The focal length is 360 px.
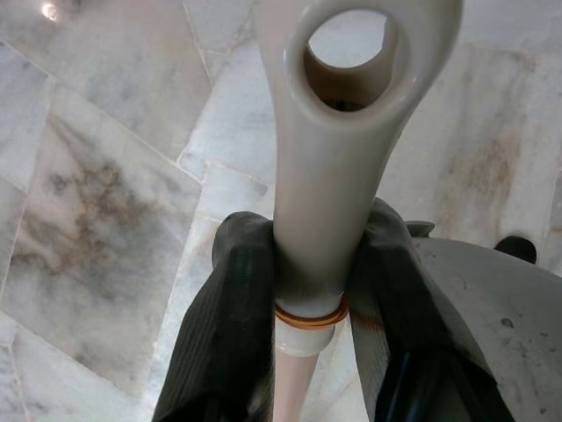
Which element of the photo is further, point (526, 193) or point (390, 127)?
point (526, 193)

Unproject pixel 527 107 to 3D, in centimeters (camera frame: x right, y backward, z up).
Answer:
(41.8, -60.4, 17.7)

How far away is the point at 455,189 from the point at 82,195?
2.259ft

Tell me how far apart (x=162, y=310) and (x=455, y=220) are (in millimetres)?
569

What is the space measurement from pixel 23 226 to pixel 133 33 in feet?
1.417

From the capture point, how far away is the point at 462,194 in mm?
621

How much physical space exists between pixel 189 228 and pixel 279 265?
0.608 meters

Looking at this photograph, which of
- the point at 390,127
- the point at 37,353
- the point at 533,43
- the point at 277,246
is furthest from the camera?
the point at 37,353

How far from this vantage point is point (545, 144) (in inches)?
23.83

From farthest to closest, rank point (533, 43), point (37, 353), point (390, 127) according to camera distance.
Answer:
point (37, 353) > point (533, 43) > point (390, 127)

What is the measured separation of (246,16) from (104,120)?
32.6 cm

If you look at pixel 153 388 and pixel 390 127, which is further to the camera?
pixel 153 388

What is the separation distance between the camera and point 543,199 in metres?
0.609

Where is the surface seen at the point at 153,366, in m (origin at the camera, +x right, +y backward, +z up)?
(-0.257, -0.699, -0.306)

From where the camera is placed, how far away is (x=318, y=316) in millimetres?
96

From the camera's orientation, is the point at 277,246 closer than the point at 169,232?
Yes

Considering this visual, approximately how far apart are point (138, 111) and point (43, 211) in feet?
0.900

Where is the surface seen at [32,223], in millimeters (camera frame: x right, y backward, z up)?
(-493, -693, -25)

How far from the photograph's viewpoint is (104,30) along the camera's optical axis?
0.680 m

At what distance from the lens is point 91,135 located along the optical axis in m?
0.666

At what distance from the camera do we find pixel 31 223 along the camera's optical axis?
69.3 cm

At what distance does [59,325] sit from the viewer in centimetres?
70.7

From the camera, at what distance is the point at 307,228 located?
0.074 metres
